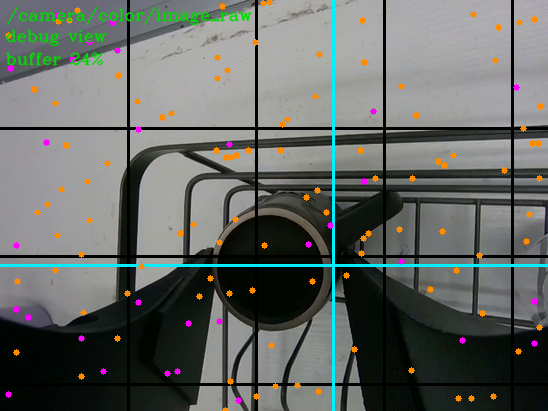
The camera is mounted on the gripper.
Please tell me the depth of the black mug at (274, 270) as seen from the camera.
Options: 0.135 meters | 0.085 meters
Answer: 0.135 meters
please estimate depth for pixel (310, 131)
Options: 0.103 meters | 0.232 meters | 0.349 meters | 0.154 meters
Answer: 0.232 meters
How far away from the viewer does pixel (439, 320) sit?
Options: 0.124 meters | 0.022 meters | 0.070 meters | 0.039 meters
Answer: 0.070 meters
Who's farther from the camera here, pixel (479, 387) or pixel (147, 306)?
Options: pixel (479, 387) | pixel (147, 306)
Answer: pixel (147, 306)
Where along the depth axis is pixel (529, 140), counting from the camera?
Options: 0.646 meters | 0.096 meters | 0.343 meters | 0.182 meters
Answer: 0.182 meters
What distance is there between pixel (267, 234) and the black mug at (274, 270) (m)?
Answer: 0.015 meters
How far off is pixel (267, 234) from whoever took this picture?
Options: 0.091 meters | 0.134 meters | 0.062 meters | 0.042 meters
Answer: 0.134 meters
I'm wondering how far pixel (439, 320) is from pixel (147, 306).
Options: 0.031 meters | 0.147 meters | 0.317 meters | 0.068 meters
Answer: 0.068 meters
